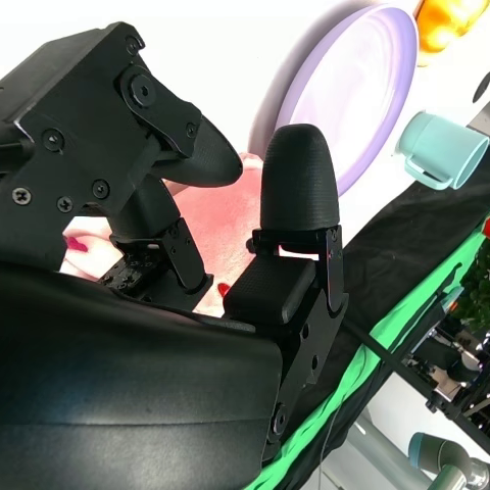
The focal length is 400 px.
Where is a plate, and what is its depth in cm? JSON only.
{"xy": [356, 86], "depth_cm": 36.7}
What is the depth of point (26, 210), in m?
0.065
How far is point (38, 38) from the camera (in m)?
0.161
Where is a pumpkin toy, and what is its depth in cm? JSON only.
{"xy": [448, 20], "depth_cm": 37.3}
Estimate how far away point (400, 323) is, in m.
0.979
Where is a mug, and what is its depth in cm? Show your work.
Pixel: (438, 148)
Opposite edges: (402, 134), (474, 169)
Apparent size = √((474 − 402)² + (169 − 134)²) = 80 px
Real size ≈ 10.6 cm
Distance = focal length × real size / apparent size = 400 × 10.6 / 80 = 53.0 cm
